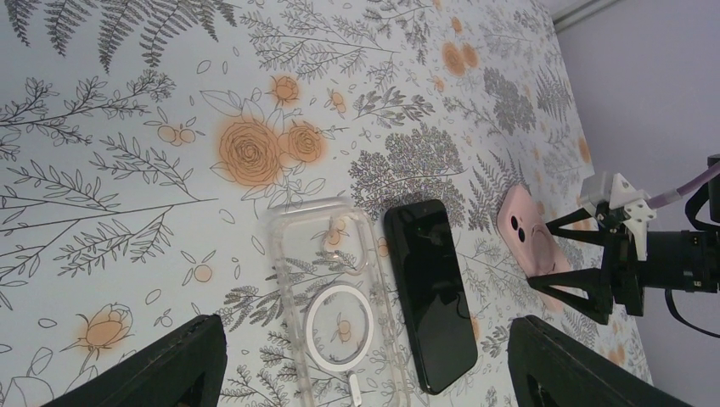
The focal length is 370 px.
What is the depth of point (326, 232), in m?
0.25
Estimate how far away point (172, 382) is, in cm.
7.1
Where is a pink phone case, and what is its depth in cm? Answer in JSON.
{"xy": [525, 235], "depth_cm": 42.5}
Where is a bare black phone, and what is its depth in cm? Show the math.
Pixel: (424, 258)
Endpoints: (411, 203), (451, 382)
Size in the image = sqrt((451 - 411)**2 + (382 - 203)**2) = 183 px
Physical size ~ 14.6 cm
Distance from the camera = focal length * physical size / size in the image = 370 * 14.6 / 183 = 29.5 cm
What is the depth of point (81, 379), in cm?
15.5
